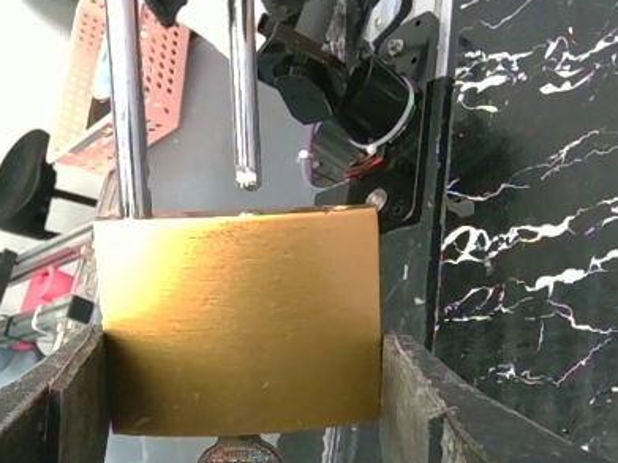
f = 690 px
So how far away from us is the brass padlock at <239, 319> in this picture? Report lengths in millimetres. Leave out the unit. 134
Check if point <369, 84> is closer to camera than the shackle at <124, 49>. nope
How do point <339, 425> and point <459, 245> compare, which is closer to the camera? point <339, 425>
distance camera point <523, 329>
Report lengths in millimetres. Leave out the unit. 396
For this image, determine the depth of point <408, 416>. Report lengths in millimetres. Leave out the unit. 110
